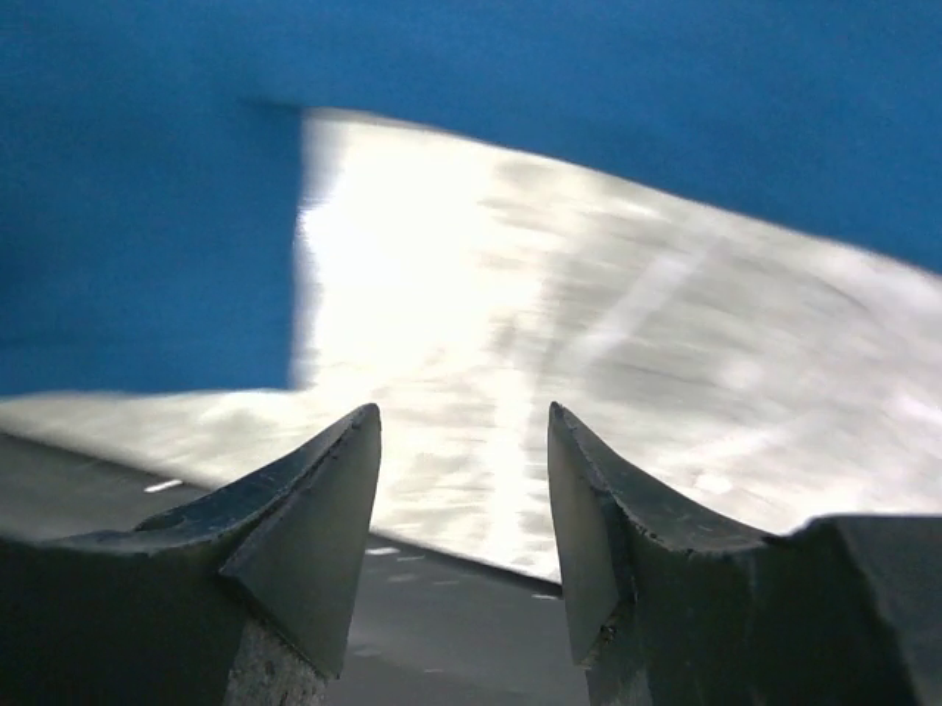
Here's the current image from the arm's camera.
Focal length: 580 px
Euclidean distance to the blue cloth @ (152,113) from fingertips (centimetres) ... 16.0
